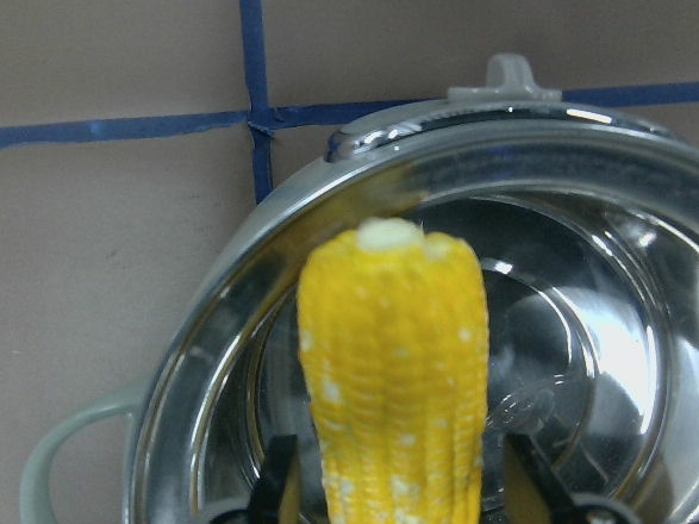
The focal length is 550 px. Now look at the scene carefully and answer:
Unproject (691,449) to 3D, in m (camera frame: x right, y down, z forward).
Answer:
(0.150, 0.083, 0.239)

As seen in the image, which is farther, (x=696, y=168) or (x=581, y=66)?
(x=581, y=66)

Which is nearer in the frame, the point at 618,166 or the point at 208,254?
the point at 618,166

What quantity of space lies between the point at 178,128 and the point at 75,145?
0.052 meters

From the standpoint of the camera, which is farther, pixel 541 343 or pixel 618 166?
pixel 541 343

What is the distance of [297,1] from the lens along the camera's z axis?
271 mm

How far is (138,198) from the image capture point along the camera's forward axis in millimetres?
284

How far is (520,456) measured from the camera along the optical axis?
0.140m

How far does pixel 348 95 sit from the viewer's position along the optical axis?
0.281 meters

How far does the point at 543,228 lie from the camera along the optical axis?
0.783 feet

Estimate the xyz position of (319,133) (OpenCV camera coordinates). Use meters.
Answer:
(-0.015, -0.066, 0.283)

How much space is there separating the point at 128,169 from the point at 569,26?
237mm

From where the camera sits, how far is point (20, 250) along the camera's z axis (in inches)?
11.28

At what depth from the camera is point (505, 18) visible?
0.909ft

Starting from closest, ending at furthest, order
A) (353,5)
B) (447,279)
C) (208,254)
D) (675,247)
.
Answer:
(447,279) → (675,247) → (353,5) → (208,254)

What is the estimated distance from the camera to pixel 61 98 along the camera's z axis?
274mm

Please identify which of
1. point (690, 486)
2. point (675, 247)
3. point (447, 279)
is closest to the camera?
point (447, 279)

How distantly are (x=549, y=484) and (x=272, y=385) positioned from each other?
14.3 cm

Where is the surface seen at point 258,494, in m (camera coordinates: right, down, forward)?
(-0.020, 0.052, 0.123)

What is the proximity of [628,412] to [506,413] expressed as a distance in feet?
0.184

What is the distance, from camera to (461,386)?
0.518 feet

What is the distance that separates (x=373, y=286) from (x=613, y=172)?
0.265ft

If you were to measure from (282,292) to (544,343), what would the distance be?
0.510 ft
